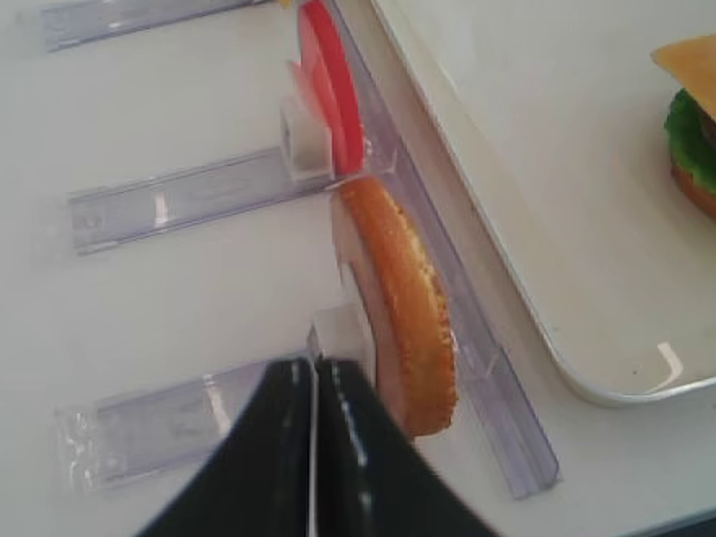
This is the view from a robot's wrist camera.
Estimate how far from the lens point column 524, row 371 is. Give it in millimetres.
358mm
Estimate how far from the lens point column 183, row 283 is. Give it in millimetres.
371mm
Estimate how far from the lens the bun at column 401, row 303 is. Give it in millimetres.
266mm
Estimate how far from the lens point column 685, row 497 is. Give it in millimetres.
331mm
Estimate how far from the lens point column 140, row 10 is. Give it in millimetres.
465mm
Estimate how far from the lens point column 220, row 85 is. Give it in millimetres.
435mm
